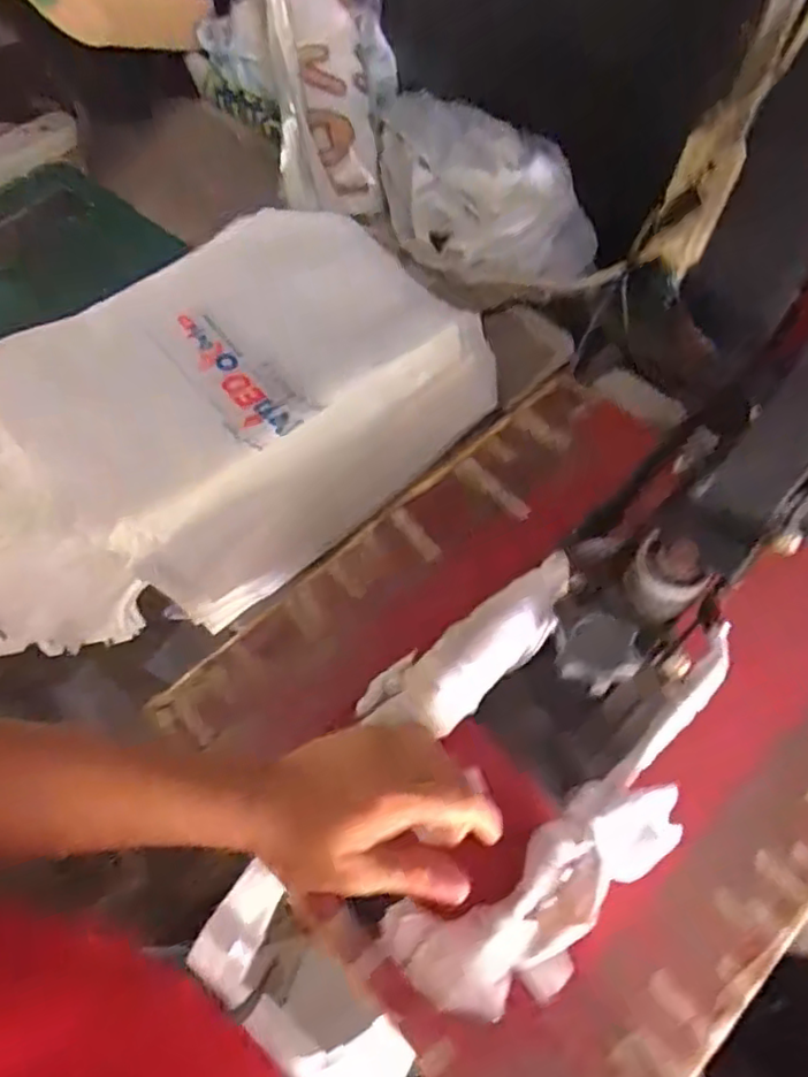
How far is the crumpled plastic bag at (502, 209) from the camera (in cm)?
98.1
